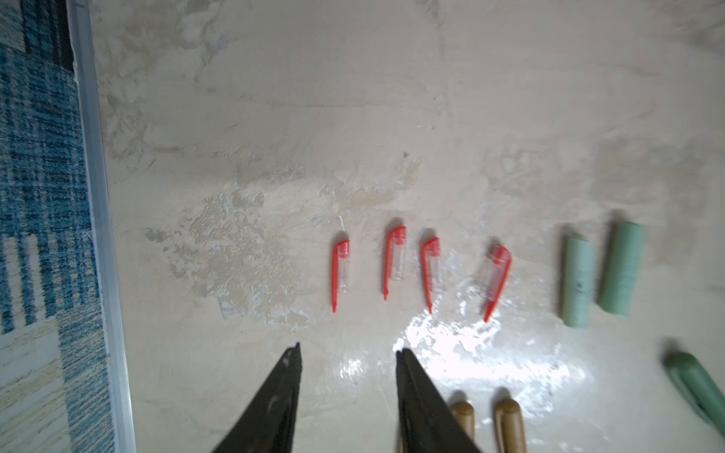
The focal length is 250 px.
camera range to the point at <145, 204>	7.9 in
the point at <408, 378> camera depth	2.9 in
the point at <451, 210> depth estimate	7.2 in
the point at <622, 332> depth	7.1 in
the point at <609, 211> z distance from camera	6.8 in
